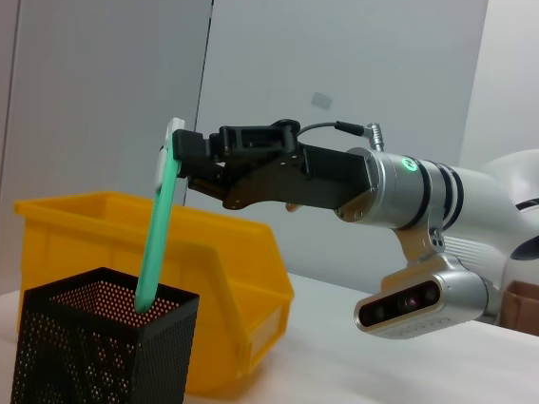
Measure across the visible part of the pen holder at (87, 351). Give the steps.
Physical span ~ 9.5 cm
Edge pixels: (19, 336), (192, 336)
Apparent span = 192 - 19 = 173 px
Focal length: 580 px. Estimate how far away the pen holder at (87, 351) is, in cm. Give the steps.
Depth = focal length * physical span / apparent span = 580 * 9.5 / 173 = 31.8 cm
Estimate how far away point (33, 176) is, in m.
0.622
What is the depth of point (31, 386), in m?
0.306
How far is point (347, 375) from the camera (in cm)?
53.7
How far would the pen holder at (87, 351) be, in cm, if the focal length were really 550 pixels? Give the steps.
Depth = focal length * physical span / apparent span = 550 * 9.5 / 173 = 30.2 cm
